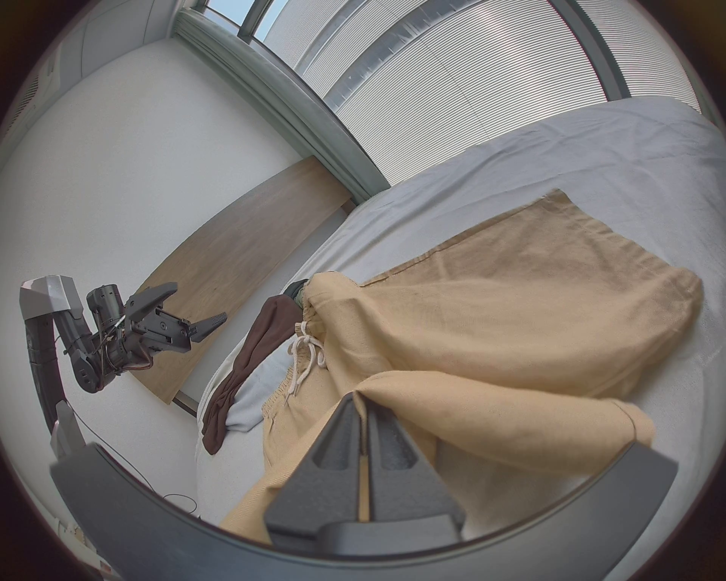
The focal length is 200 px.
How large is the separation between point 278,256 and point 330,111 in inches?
38.07

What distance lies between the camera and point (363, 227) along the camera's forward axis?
0.691 m

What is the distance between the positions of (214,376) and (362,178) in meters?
1.258

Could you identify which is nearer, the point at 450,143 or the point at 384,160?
the point at 450,143

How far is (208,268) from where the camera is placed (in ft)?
2.312

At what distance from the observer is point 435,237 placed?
0.320 m

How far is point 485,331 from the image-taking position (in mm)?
125

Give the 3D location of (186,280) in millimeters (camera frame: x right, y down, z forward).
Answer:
(-734, -41, 643)

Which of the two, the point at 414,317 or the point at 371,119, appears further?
the point at 371,119

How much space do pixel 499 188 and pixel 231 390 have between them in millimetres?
654

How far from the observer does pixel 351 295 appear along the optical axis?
7.64 inches

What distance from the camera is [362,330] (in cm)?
17.2

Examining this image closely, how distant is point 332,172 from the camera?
3.747ft

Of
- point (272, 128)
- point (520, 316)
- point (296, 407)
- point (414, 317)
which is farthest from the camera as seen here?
point (272, 128)

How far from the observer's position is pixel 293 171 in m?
1.014

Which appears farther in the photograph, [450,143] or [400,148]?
[400,148]

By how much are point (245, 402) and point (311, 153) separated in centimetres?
136.1

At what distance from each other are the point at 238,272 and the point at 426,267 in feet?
2.706

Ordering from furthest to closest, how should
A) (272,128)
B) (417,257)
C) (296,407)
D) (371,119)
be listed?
(272,128)
(371,119)
(417,257)
(296,407)

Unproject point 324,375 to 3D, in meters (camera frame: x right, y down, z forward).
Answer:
(-0.048, 0.107, 0.233)

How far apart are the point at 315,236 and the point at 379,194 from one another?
1.483ft

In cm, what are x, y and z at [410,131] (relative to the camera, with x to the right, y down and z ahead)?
(25.8, -86.2, 86.3)
